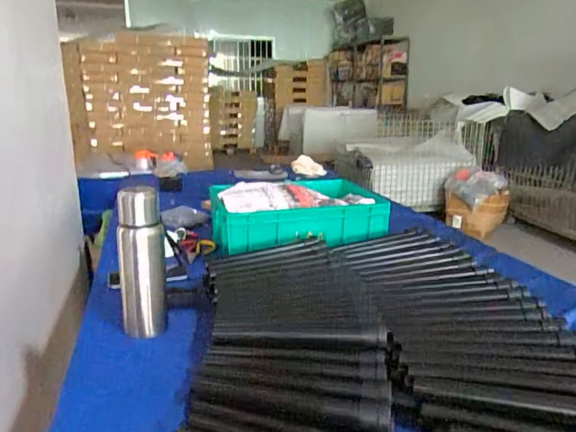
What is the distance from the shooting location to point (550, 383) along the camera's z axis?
0.515 metres

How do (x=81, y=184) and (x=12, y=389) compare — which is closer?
(x=12, y=389)

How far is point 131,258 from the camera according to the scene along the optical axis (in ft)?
2.430

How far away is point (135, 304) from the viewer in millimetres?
763

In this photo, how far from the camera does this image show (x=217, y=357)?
2.077ft

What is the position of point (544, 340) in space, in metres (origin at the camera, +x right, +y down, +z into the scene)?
(0.338, 0.163, 0.592)

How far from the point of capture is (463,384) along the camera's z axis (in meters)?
0.536

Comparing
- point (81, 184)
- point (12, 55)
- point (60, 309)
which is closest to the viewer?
point (12, 55)

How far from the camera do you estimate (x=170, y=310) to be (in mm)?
806

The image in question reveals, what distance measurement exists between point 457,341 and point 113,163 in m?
2.005

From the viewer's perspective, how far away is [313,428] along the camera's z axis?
20.12 inches

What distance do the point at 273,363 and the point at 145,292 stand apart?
0.275m

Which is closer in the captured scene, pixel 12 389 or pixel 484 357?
pixel 484 357

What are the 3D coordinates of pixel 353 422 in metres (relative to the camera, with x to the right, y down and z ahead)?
(0.074, 0.232, 0.510)

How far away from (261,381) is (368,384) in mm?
135

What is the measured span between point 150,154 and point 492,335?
70.30 inches

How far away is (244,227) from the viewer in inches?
39.00

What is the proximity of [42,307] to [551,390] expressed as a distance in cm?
153.3

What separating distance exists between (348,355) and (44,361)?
4.080 feet

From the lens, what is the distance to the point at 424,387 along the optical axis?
543 millimetres

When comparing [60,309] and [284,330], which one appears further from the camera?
[60,309]

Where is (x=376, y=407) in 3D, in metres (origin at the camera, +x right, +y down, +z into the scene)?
(0.102, 0.220, 0.521)

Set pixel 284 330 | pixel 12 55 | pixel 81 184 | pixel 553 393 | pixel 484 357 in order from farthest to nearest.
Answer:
pixel 81 184, pixel 12 55, pixel 284 330, pixel 484 357, pixel 553 393
